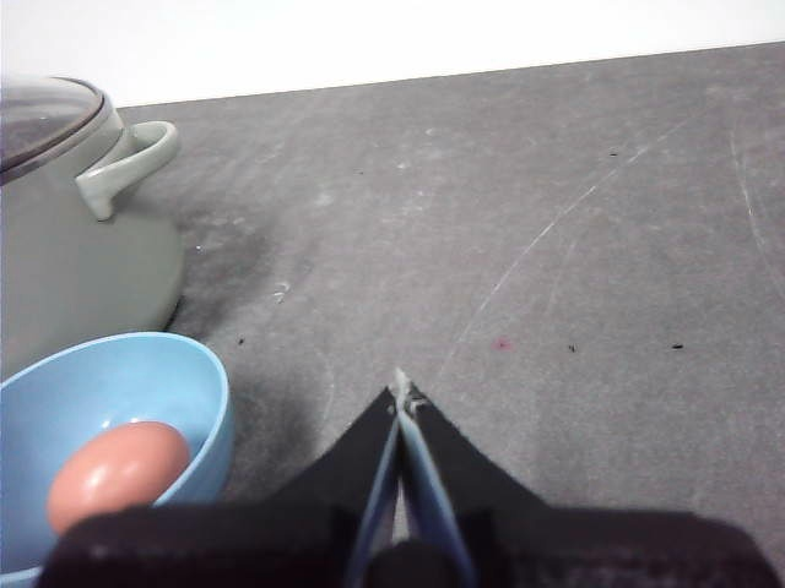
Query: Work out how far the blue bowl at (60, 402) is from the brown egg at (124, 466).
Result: About 6.4 centimetres.
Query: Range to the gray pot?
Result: About 27.4 centimetres.
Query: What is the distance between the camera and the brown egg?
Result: About 22.7 centimetres.
